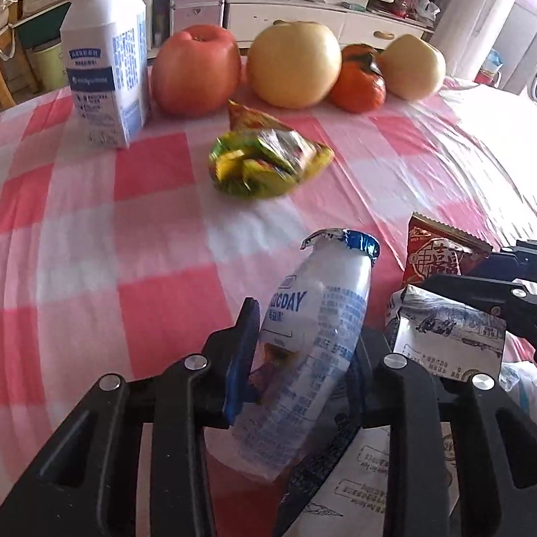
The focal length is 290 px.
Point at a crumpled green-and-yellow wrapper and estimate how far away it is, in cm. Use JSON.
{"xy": [266, 161], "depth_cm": 14.8}
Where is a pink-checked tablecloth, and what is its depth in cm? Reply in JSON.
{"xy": [61, 251], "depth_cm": 12.7}
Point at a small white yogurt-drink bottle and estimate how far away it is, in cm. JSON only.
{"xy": [323, 299], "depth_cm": 8.4}
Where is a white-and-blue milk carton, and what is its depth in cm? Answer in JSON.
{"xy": [109, 55], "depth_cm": 12.1}
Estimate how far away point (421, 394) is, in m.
0.061
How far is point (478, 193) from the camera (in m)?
0.233
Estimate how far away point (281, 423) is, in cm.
7.5
